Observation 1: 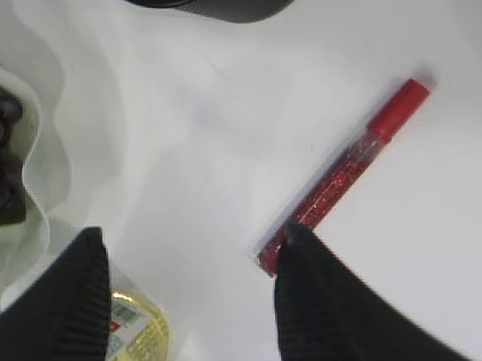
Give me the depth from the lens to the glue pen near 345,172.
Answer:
Looks like 29.2 cm.
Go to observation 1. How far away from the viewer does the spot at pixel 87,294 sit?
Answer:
I'd say 9.7 cm.
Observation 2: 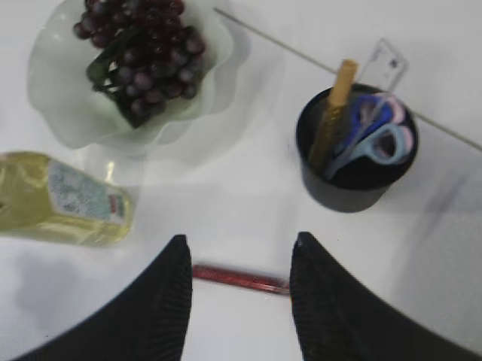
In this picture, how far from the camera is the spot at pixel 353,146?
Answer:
The camera is 28.9 cm from the spot at pixel 353,146.
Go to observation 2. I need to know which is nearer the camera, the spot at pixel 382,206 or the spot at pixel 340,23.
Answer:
The spot at pixel 382,206 is nearer.
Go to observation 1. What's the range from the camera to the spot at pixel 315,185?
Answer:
The depth is 30.5 cm.
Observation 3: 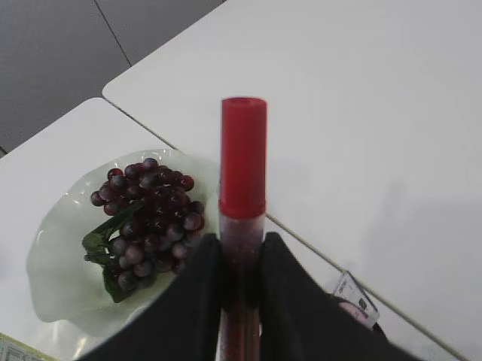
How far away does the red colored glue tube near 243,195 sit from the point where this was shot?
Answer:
Its depth is about 9.5 cm.
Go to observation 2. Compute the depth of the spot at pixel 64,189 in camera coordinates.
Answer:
Approximately 28.3 cm.
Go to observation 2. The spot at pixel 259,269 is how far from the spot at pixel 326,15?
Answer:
Just about 28.5 cm.
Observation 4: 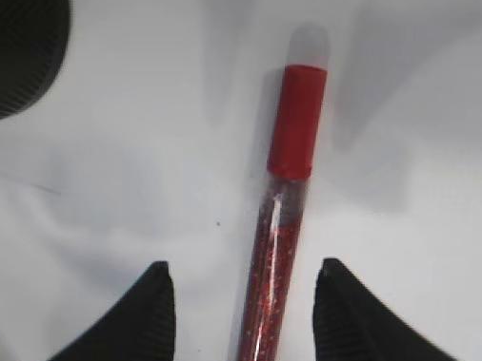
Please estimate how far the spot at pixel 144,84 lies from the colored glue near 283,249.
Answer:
I get 7.1 cm.
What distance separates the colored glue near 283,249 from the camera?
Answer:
Somewhere near 15.3 cm.
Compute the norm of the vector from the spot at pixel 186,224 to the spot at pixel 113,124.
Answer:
They're about 4.4 cm apart.
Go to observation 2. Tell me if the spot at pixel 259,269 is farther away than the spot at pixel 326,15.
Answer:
no
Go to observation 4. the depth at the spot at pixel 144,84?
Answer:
15.4 cm from the camera.
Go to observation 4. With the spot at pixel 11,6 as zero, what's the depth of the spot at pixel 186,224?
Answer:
Just about 4.3 cm.
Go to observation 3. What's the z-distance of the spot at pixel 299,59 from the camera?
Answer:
Maybe 61.4 cm.
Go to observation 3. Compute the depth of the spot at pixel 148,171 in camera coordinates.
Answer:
Maybe 42.8 cm.
